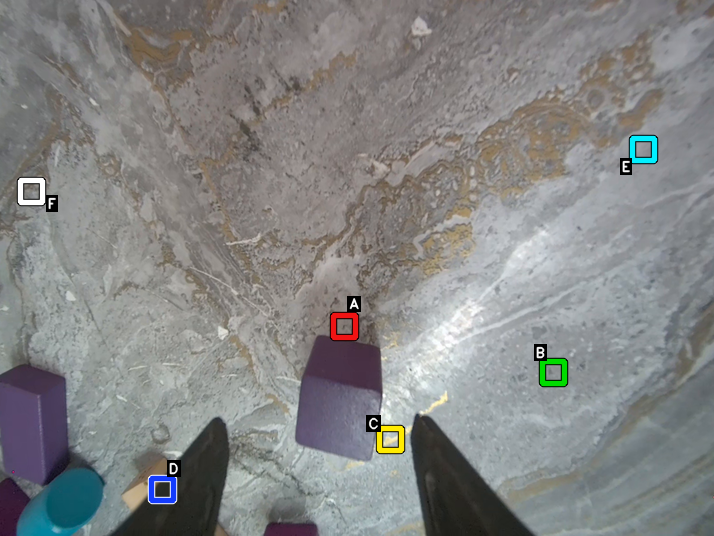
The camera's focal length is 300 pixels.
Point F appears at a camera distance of 12.9 cm.
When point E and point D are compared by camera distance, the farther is point E.
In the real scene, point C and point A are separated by 5.8 cm, point to point.
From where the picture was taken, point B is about 13.3 cm away.
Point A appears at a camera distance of 13.4 cm.
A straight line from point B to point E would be 8.1 cm long.
